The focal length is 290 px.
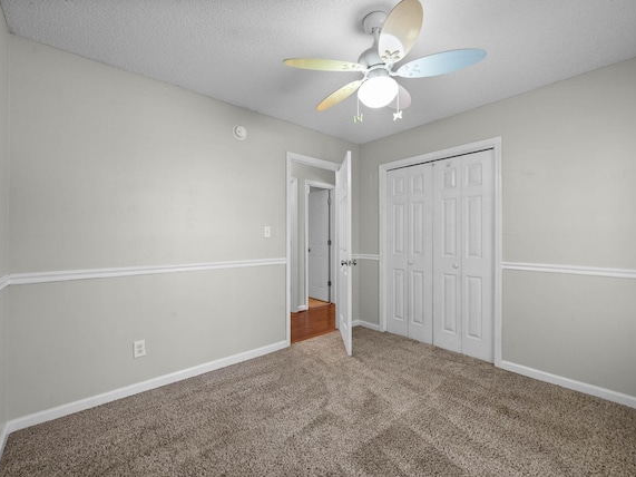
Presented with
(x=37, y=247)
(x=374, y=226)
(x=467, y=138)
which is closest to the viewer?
(x=37, y=247)

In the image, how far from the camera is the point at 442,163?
3.05 meters

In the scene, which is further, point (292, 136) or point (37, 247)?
point (292, 136)

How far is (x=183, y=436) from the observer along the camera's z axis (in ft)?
5.71

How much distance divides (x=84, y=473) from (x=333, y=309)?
3635 millimetres

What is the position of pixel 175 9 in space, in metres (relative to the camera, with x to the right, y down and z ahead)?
(-0.78, -1.25, 1.62)

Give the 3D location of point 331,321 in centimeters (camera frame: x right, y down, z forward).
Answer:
(19, 115, 410)

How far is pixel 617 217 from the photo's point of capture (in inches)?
81.2

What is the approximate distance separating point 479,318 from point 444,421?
1271 mm

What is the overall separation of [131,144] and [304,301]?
3.31m

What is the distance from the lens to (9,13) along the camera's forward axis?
65.0 inches

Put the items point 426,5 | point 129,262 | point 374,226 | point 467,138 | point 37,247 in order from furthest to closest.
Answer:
1. point 374,226
2. point 467,138
3. point 129,262
4. point 37,247
5. point 426,5

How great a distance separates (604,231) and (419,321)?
70.9 inches

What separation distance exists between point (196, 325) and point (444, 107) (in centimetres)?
300

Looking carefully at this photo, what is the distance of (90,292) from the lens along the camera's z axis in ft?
6.74

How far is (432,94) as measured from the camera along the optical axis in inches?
98.3

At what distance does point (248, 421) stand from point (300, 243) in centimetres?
293

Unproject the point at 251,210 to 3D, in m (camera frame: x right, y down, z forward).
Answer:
(-0.65, -0.28, 2.89)

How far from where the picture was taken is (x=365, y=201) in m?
3.87

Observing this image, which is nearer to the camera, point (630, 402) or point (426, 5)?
point (426, 5)

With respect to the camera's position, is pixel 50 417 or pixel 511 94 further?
pixel 511 94

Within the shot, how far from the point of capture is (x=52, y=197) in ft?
6.31

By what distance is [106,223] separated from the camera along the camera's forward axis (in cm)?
212
